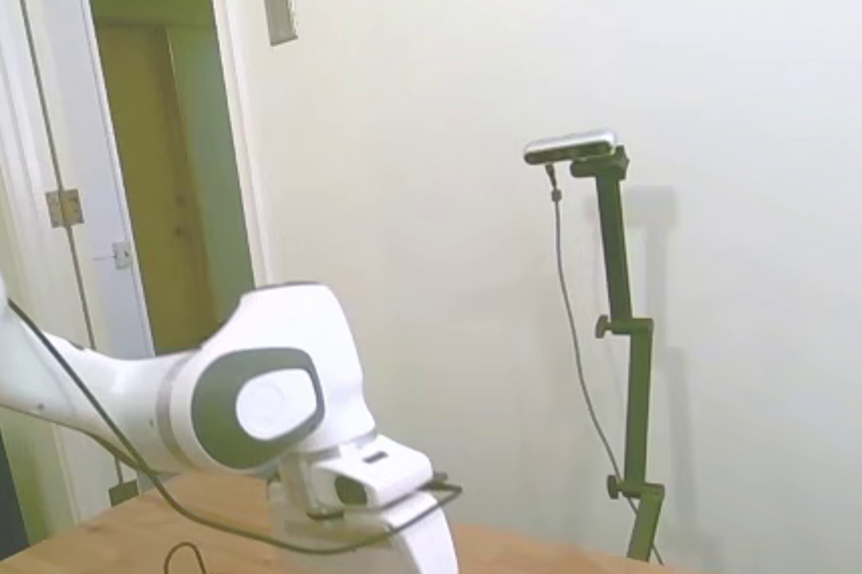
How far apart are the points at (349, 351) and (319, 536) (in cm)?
16.5
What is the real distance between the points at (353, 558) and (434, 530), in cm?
8.5
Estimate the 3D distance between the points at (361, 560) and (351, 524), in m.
0.030
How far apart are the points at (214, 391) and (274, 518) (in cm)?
21.8
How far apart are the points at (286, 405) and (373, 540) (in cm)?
13.8
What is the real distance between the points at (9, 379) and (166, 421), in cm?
11.1
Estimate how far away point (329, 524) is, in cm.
66.4
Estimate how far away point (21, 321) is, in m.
0.562
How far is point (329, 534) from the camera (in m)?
0.668
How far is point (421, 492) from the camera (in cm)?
60.8
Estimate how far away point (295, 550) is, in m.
0.712
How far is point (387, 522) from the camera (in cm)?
58.7
